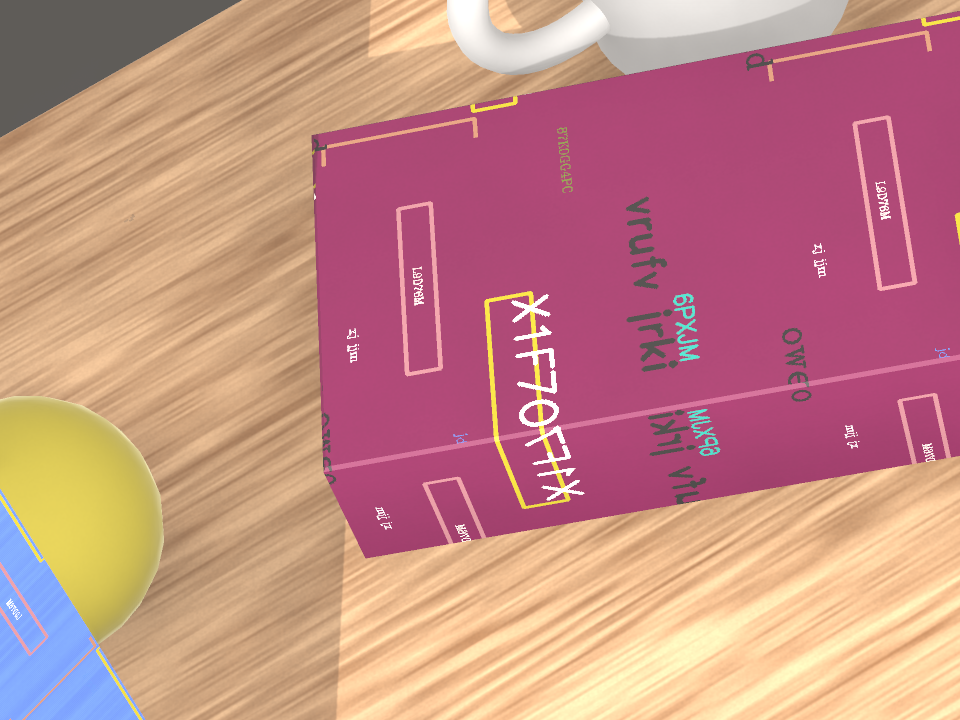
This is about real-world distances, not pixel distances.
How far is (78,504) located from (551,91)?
0.150 meters

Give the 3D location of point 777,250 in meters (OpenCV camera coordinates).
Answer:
(0.066, -0.024, 0.782)

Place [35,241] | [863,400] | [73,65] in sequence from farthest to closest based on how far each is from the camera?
[73,65] → [35,241] → [863,400]

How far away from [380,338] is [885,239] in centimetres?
11.6

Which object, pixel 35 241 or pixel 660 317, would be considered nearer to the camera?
pixel 660 317

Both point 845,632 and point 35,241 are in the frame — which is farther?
point 35,241

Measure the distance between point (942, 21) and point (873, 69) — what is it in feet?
0.066

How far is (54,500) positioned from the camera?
772 millimetres

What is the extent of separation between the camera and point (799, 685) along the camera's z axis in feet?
2.504

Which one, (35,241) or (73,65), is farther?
(73,65)

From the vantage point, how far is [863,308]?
0.768 m

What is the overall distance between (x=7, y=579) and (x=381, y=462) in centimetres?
19.0

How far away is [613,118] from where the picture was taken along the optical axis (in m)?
0.815

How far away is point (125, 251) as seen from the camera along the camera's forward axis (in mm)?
877

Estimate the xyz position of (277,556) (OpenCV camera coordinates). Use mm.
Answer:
(-47, 46, 814)

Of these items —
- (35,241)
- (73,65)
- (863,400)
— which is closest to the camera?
(863,400)

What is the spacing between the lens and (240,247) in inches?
34.21

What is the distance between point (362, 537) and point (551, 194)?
9.0 cm

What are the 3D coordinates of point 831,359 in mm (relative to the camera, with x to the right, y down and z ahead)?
(76, 0, 762)

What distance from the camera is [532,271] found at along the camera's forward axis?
79.5cm

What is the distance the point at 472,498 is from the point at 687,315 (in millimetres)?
64

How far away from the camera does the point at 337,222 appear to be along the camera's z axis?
816mm

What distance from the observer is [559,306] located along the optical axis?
2.583 feet
